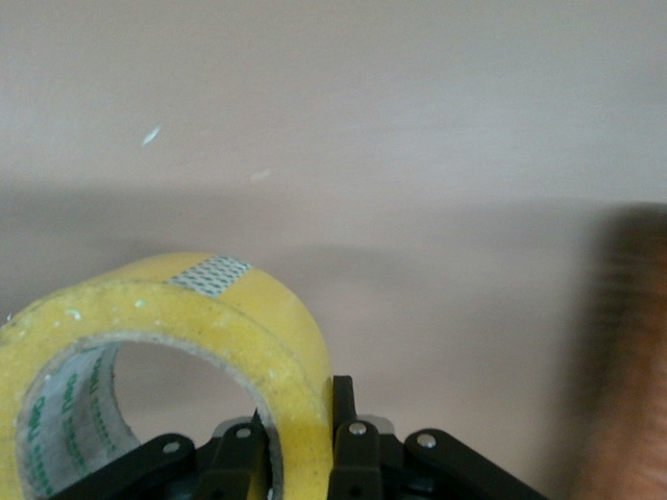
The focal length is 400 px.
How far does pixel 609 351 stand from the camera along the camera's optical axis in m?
0.27

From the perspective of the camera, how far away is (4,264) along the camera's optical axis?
233mm

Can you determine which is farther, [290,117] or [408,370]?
[408,370]

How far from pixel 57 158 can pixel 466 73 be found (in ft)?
0.80

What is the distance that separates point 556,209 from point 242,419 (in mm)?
238

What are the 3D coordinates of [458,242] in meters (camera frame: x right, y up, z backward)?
(0.080, 0.006, -0.265)

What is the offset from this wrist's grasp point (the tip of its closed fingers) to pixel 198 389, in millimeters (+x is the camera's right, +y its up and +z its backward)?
(-77, -28, -92)

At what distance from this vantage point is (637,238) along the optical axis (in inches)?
10.52

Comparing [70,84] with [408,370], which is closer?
[70,84]

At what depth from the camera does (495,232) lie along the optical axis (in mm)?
267

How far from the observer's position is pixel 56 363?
110 millimetres

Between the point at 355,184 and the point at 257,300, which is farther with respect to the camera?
the point at 355,184

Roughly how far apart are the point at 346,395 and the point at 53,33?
236 mm

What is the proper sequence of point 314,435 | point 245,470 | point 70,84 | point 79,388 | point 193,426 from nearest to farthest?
point 245,470 < point 314,435 < point 79,388 < point 70,84 < point 193,426

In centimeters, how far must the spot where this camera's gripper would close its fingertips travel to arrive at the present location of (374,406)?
13.1

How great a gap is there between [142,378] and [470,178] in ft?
0.80

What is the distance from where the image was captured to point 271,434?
0.400 ft

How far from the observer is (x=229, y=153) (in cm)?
23.5

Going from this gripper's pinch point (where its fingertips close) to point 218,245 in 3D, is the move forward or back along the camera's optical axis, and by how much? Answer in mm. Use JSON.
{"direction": "forward", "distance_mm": 81}

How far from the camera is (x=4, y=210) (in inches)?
8.93

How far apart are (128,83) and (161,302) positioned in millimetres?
170

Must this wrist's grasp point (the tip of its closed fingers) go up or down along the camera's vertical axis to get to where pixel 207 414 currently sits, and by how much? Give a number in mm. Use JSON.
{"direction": "down", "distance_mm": 46}

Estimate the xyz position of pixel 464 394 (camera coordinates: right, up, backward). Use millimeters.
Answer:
(92, -102, -288)

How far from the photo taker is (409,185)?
0.831 ft

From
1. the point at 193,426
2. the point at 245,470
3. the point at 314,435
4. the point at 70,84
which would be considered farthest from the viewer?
the point at 193,426

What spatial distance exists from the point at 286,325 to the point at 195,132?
15.4cm

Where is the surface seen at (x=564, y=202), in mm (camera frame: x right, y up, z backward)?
(153, 33, -268)
